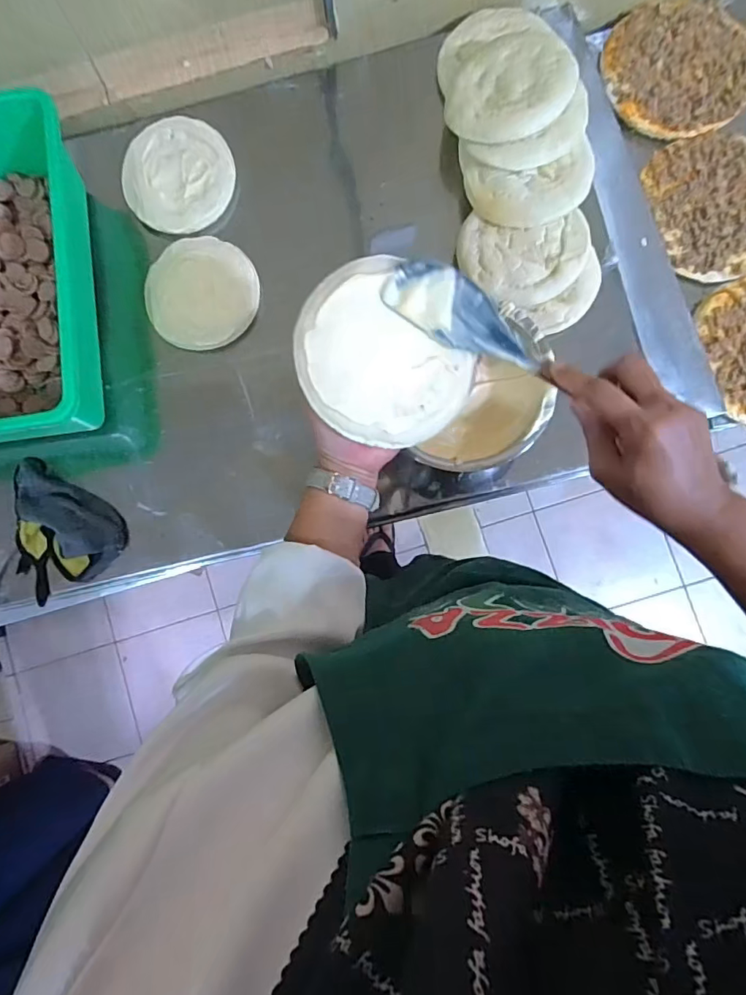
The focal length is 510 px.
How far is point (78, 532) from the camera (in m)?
0.621
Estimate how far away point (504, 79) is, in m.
0.596
